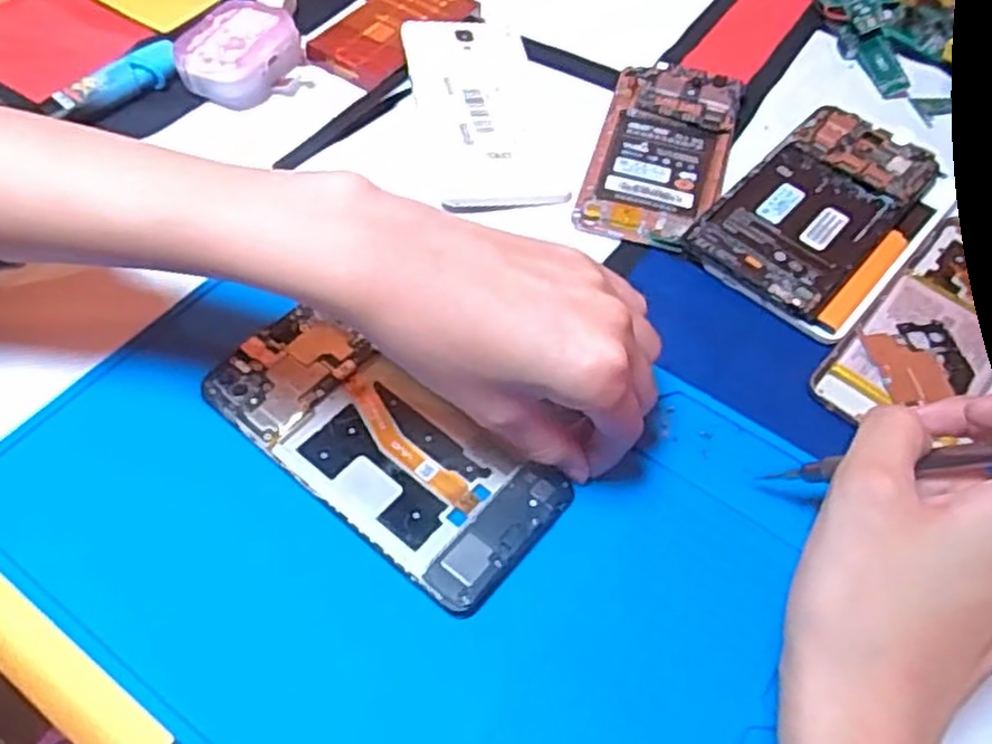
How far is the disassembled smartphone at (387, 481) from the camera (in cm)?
32.6
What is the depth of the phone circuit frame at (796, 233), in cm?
41.2
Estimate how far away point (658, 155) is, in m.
0.435
